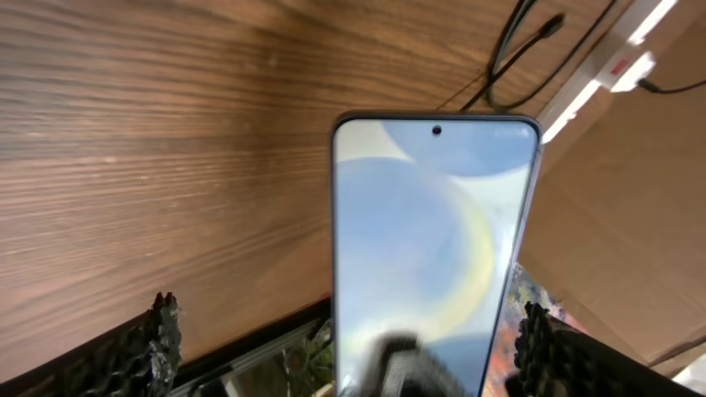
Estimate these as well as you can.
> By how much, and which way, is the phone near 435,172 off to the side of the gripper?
0.030 meters right
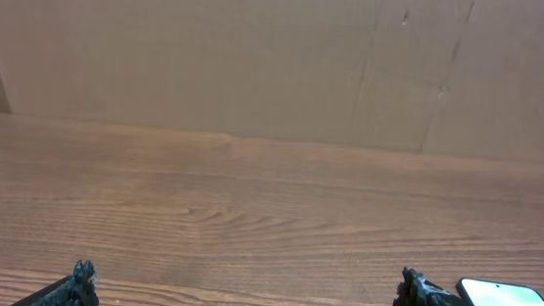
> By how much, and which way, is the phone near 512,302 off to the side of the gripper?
0.250 meters right
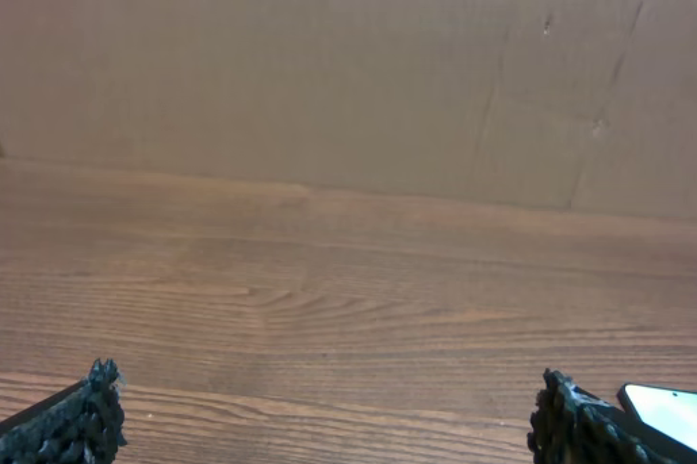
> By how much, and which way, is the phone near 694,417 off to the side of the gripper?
0.250 meters right
